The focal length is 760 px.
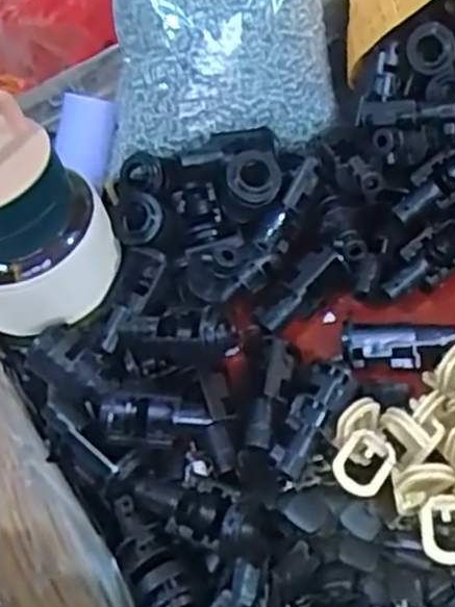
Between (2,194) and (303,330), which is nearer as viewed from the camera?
(2,194)

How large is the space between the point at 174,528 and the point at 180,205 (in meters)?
0.174

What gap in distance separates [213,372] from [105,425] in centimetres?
5.3

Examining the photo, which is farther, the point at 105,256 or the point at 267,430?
the point at 105,256

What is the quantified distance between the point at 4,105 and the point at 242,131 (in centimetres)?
13.2

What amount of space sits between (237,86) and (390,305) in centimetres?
14.1

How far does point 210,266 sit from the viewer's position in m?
0.364

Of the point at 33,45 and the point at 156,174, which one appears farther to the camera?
the point at 33,45

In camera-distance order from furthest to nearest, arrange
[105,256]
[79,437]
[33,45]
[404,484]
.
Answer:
[33,45] → [105,256] → [79,437] → [404,484]

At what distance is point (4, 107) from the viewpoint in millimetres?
335

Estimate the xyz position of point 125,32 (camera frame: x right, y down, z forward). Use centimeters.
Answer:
(-5.8, -15.2, 41.9)

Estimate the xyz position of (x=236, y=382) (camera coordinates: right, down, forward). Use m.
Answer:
(0.005, 0.037, 0.379)

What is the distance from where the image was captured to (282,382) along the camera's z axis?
0.351 meters

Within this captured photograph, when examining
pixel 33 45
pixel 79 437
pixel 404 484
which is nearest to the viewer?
pixel 404 484

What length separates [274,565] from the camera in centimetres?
32.1

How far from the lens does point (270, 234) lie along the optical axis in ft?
1.244

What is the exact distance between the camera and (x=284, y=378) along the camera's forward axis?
13.93 inches

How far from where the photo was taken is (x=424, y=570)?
30.4 centimetres

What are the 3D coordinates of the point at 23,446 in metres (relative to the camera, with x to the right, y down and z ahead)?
(-0.092, 0.064, 0.367)

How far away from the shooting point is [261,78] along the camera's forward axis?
0.403 meters

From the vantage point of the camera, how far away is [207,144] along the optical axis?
414 mm

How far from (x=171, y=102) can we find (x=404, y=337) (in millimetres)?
173

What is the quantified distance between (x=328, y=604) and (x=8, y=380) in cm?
18.6
